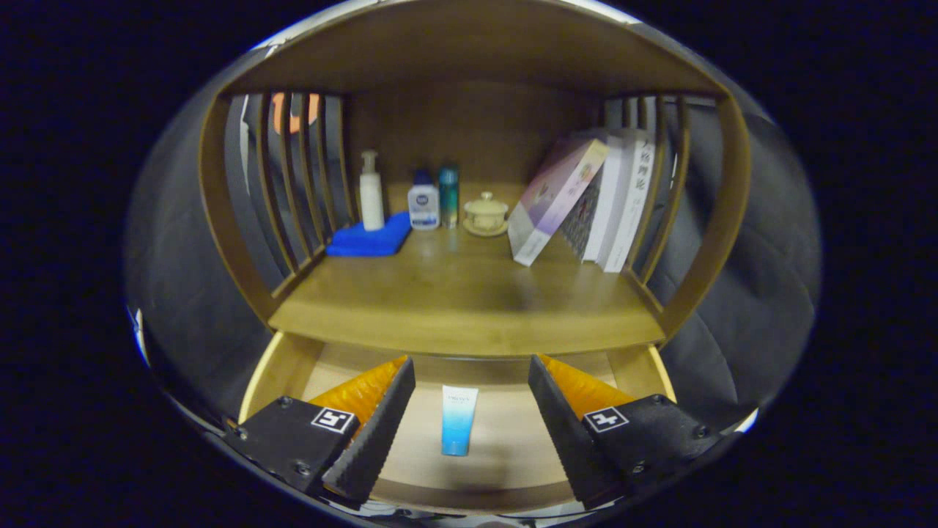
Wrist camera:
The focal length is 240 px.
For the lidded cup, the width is 7.5 centimeters.
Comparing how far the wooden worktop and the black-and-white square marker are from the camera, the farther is the wooden worktop.
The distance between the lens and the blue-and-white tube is 23.0 centimeters.
